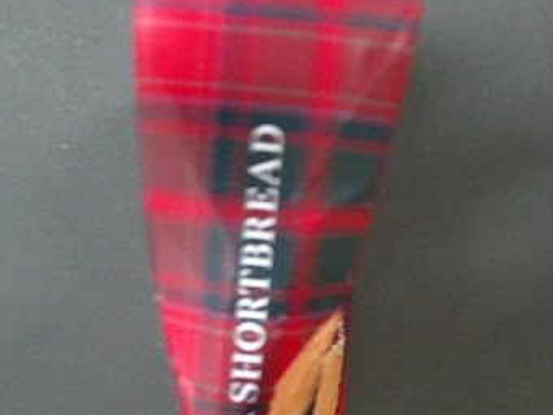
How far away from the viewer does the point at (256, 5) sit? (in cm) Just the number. 8.7
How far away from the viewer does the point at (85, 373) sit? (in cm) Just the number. 21.1
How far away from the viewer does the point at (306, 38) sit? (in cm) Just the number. 8.8
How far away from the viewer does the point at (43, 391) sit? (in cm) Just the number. 21.3
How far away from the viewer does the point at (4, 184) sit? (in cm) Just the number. 20.0
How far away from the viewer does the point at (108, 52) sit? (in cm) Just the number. 19.2
